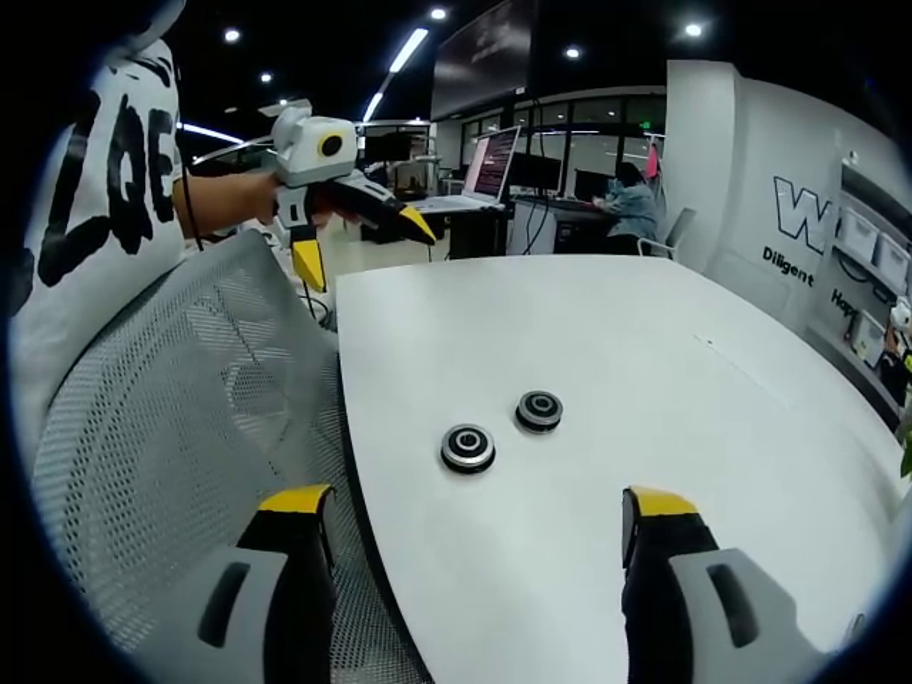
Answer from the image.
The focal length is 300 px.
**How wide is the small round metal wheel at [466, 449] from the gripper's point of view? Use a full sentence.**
The span of the small round metal wheel at [466, 449] from edge to edge is 4.2 centimetres.

